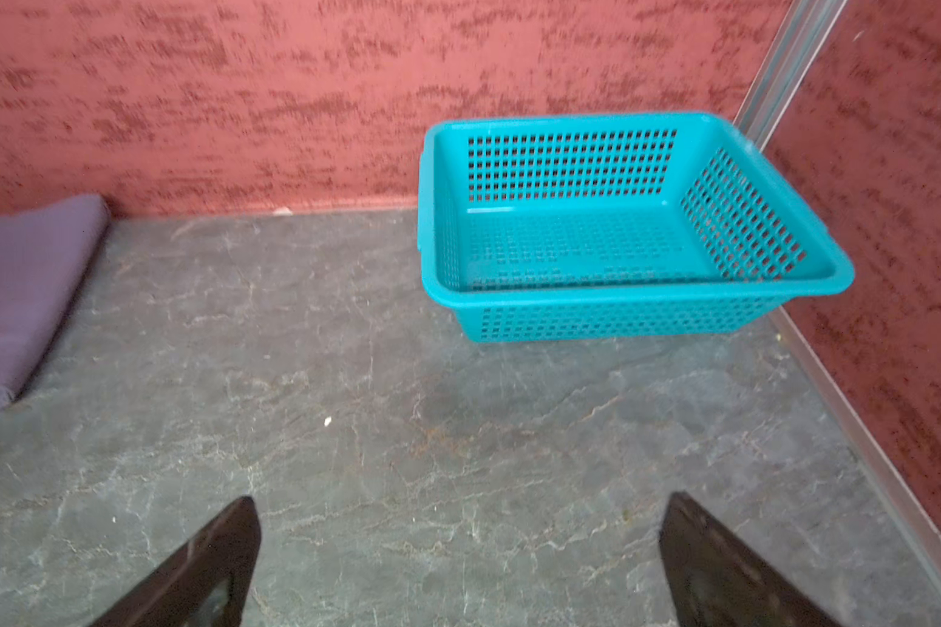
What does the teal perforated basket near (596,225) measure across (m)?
Around 0.248 metres
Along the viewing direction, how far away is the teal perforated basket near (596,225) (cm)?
Around 52.0 centimetres
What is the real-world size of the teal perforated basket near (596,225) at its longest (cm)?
Around 36.1 centimetres
